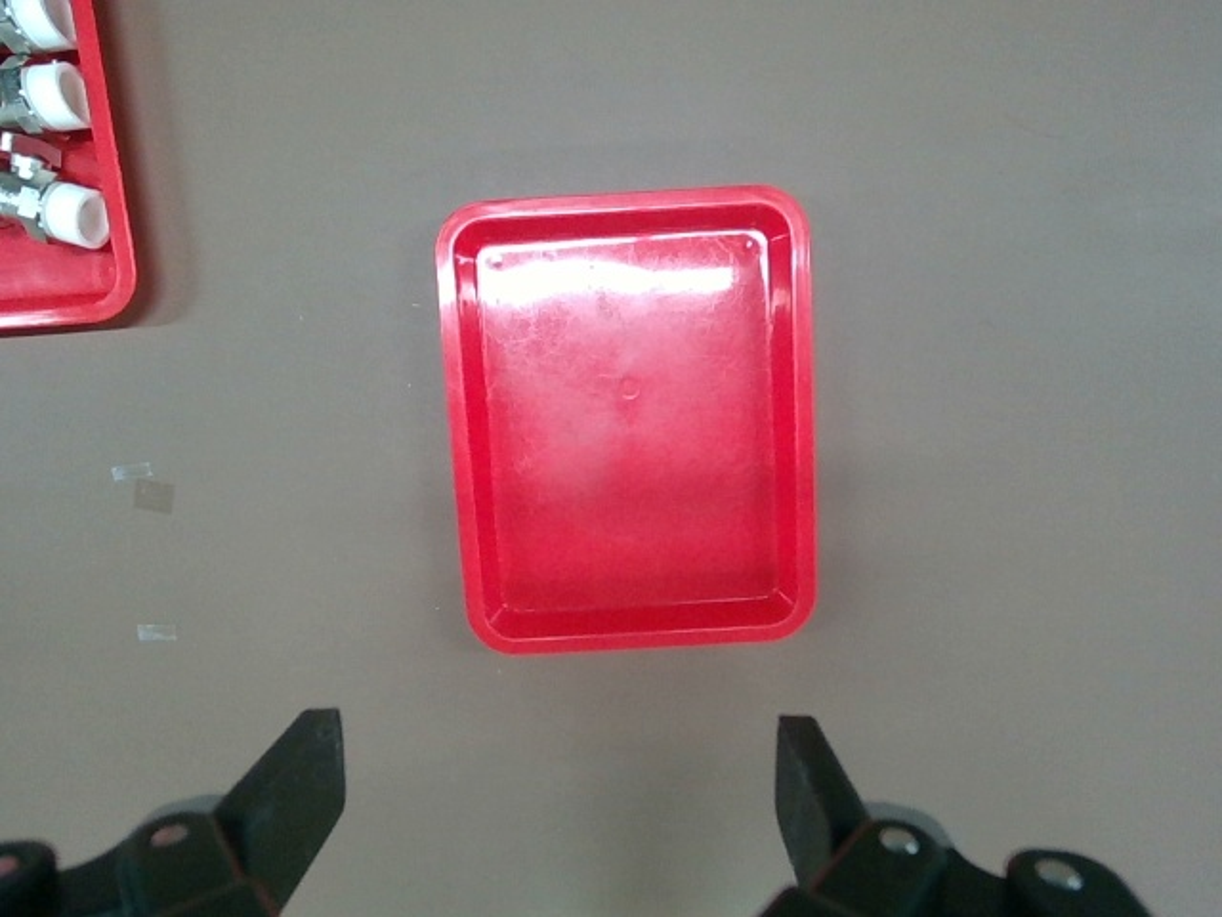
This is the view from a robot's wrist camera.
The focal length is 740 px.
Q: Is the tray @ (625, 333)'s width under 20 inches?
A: yes
